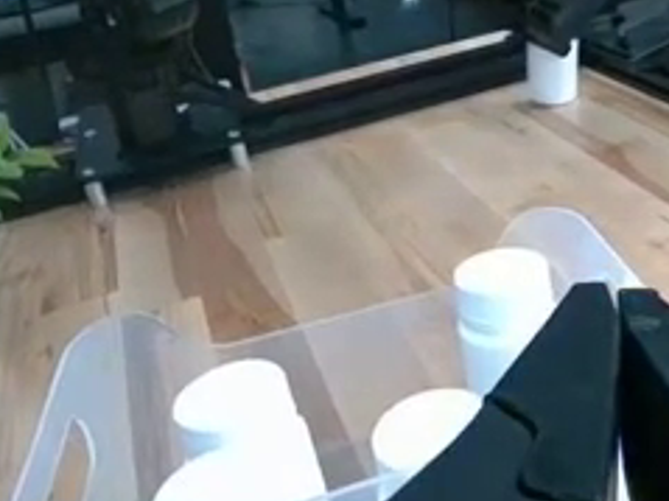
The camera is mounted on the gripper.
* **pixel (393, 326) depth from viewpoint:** 42.4 cm.
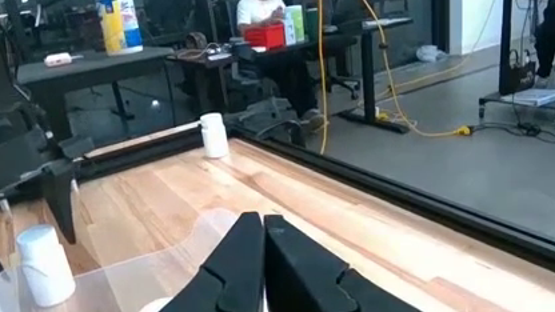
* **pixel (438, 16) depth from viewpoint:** 474.2 cm.
